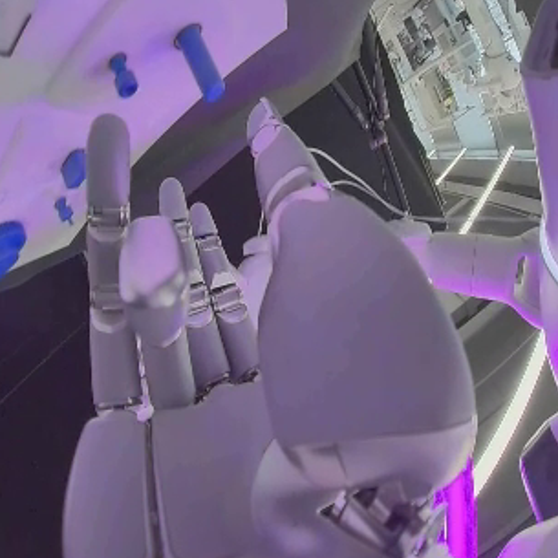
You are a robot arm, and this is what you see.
Operator: How far is the spot at 174,35 located from the blue pin near 198,61 (millimetres)? Return JSON.
Robot: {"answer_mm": 28}
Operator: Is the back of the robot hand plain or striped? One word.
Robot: Plain
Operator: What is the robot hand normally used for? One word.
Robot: Grasping
Operator: I'd like the distance from the camera to the blue pin near 198,61. [millimetres] Return JSON.
Robot: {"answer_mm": 120}
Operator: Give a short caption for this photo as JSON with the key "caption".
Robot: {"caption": "A robot hand reaching near a pale surface with blue pegs"}
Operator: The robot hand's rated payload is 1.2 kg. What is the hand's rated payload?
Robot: The hand's rated payload is 1.2 kg.
Operator: Depth reading at the spot at 174,35 (millimetres)? Return JSON.
Robot: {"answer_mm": 119}
